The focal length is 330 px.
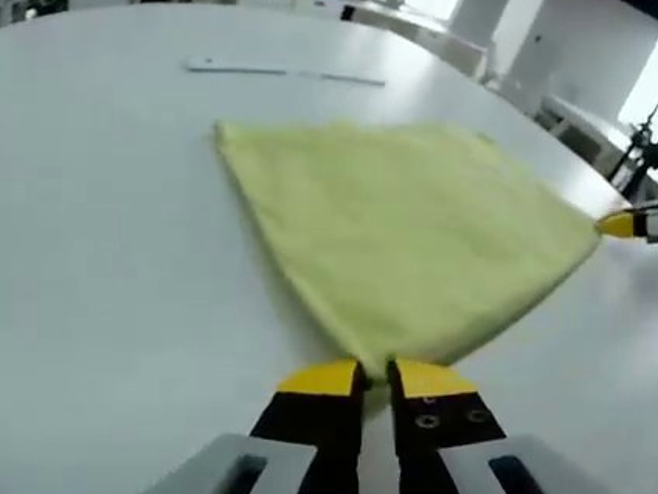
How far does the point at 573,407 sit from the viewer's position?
13.8cm

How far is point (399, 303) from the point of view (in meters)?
0.16

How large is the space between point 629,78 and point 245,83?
16.130 feet

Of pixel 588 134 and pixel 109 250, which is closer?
pixel 109 250

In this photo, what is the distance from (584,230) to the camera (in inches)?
11.49

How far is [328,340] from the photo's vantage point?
0.483 ft

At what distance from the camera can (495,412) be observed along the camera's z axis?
133 mm

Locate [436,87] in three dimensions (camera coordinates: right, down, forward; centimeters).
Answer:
(19.6, -29.7, 54.0)

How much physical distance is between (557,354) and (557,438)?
0.06 meters

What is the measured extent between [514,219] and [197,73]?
373mm

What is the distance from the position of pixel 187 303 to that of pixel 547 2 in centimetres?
570.6

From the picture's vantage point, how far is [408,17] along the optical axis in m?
2.53

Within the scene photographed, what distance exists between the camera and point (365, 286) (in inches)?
6.29

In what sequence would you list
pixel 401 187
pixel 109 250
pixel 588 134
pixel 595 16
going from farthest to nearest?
pixel 595 16 > pixel 588 134 > pixel 401 187 > pixel 109 250

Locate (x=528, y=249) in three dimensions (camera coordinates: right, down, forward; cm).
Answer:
(15.8, 0.4, 23.0)

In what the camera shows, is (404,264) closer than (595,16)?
Yes

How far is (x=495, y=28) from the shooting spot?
3.05 metres

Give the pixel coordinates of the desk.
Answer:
(50,260)

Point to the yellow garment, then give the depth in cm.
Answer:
[391, 221], 20.4 cm
